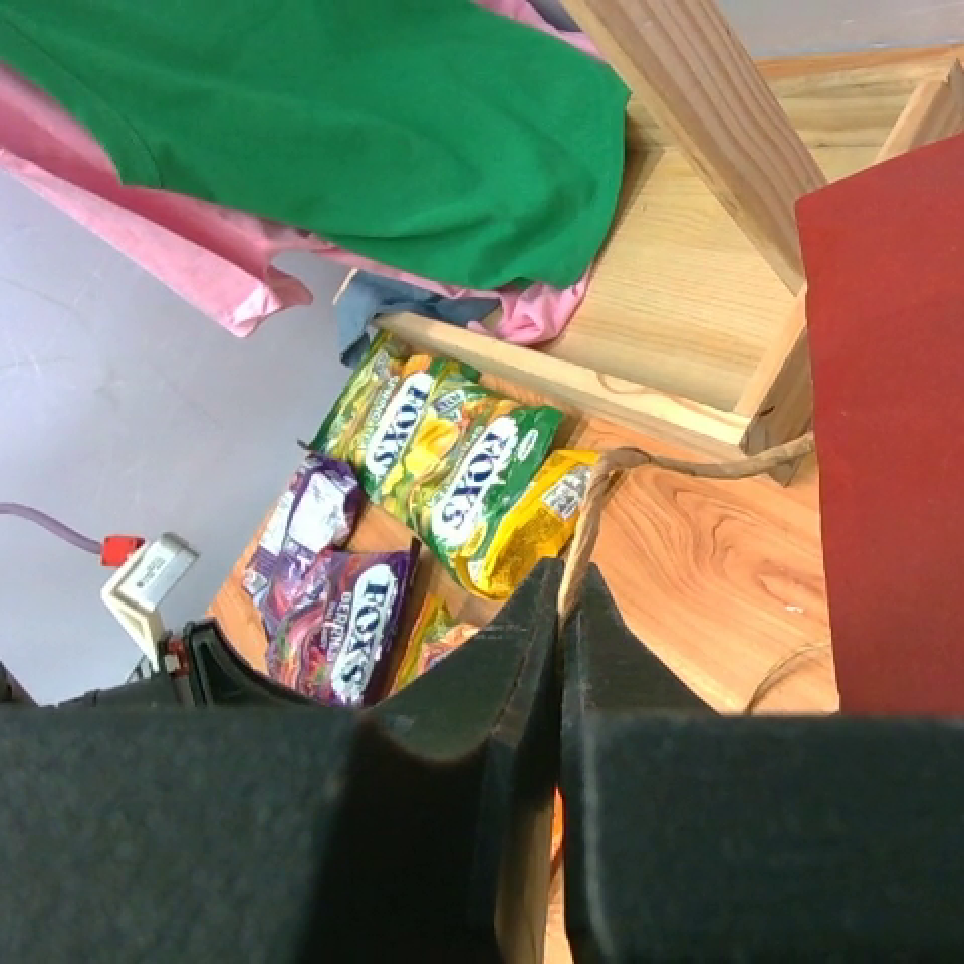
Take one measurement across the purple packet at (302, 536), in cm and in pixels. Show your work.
Real size ≈ 15.5 cm
Endpoints: (260, 611), (344, 465)
Size in pixels = √((344 − 260)² + (611 − 465)²) = 168 px
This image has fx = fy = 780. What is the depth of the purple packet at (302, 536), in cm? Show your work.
Depth = focal length × real size / size in pixels = 780 × 15.5 / 168 = 72.0 cm
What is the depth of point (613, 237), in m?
0.615
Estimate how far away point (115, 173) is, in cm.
52.5
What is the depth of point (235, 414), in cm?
81.5
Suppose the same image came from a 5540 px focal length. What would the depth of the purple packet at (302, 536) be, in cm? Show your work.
Depth = focal length × real size / size in pixels = 5540 × 15.5 / 168 = 511.1 cm
